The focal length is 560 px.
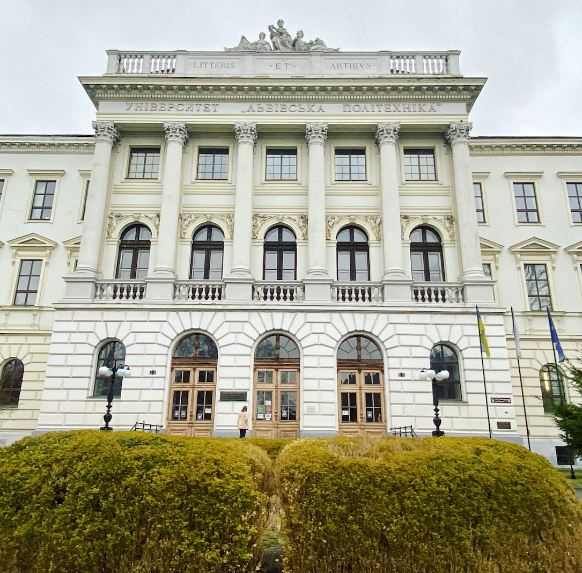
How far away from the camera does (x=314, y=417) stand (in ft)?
78.9

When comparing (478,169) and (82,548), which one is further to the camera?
(478,169)

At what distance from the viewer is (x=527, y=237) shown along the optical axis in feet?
104

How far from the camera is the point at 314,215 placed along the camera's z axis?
1059 inches

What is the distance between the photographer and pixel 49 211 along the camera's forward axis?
31.7 metres

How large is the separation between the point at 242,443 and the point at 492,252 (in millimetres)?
25886

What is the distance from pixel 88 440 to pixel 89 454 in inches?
13.7

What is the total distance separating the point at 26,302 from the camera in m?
30.1

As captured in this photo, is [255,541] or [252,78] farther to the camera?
[252,78]

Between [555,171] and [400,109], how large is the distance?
35.3 ft

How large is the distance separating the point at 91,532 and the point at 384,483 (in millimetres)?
3271

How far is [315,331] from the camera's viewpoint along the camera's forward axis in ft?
82.0

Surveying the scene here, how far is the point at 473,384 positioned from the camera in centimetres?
2457

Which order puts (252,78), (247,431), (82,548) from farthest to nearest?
(252,78) → (247,431) → (82,548)

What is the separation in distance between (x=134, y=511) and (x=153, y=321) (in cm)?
1912

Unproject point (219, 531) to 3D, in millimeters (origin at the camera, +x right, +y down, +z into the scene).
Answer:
(-772, 2603, 6108)

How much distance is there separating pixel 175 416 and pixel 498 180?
872 inches

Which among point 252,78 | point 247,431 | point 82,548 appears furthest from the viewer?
point 252,78

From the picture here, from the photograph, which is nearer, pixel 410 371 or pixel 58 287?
pixel 410 371

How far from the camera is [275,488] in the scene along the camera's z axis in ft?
22.3

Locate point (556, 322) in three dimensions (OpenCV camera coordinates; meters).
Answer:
(13.98, 1.82, 30.45)

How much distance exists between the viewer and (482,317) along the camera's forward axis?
25.0m

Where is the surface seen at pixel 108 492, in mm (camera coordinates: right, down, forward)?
(-2076, 2319, 6411)
